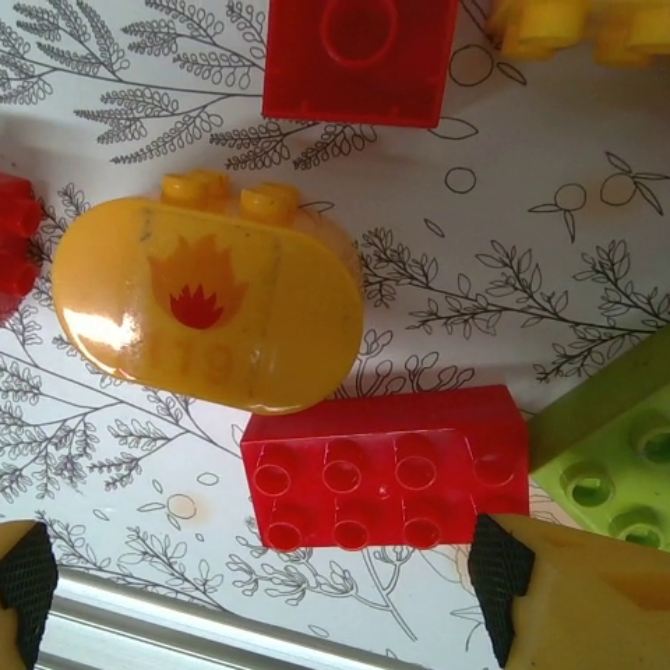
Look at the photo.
(1) To reach the green plate at pixel (628, 447), which way would the red two-by-four brick at pixel (384, 468) need to slide across the image, right or left? Answer in JSON.
Solution: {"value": "right"}
(2) Is a 20 millimetres forward movement of the gripper going to overshoot the red two-by-four brick at pixel (384, 468) with the fingertips? Answer in JSON.
Solution: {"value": false}
